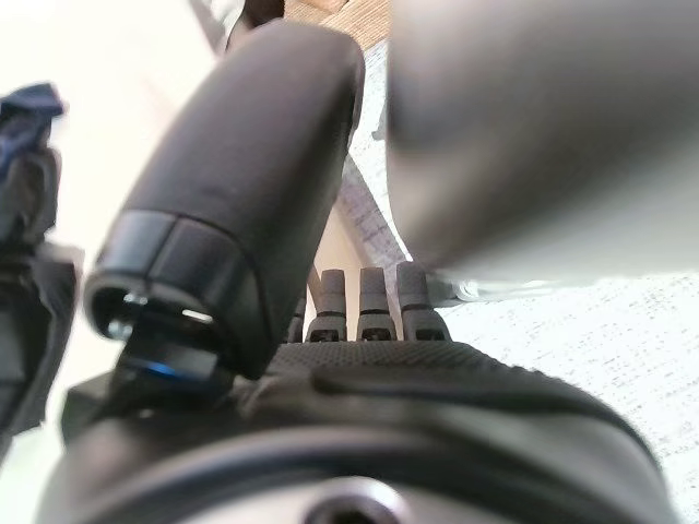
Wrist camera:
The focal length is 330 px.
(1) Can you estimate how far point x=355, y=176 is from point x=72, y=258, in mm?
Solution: 704
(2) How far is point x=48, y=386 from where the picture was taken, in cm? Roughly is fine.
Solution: 29
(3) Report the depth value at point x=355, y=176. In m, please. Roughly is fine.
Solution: 0.90
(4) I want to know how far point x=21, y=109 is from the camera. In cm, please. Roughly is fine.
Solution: 38
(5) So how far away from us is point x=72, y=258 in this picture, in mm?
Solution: 328
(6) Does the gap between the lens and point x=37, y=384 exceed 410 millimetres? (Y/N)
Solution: N
